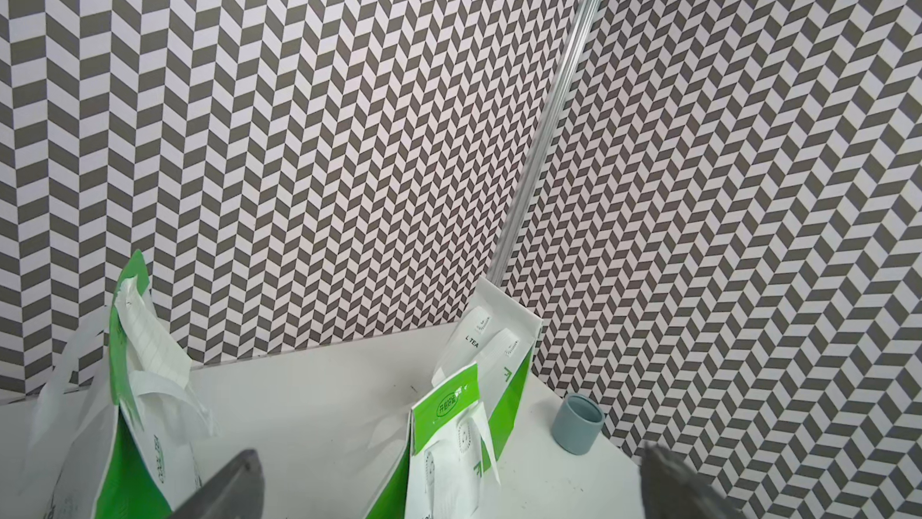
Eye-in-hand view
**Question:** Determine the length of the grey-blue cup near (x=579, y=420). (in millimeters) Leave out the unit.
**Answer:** 100

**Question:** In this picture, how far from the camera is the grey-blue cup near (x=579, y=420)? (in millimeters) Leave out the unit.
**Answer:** 671

